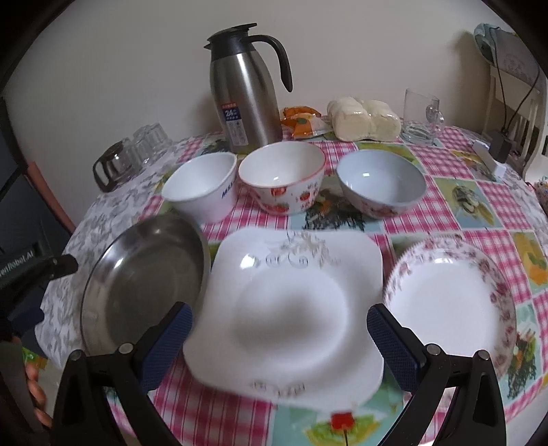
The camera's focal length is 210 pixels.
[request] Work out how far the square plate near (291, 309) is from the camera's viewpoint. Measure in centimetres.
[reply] Depth: 19.4 centimetres.
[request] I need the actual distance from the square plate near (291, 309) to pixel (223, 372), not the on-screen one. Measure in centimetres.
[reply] About 8.7 centimetres.
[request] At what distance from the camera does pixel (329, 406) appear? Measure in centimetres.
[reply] Looks like 11.4 centimetres.
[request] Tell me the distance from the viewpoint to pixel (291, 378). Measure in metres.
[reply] About 0.150 metres from the camera.
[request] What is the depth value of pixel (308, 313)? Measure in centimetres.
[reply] About 18.7 centimetres.
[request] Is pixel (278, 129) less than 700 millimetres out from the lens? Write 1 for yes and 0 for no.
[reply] 1
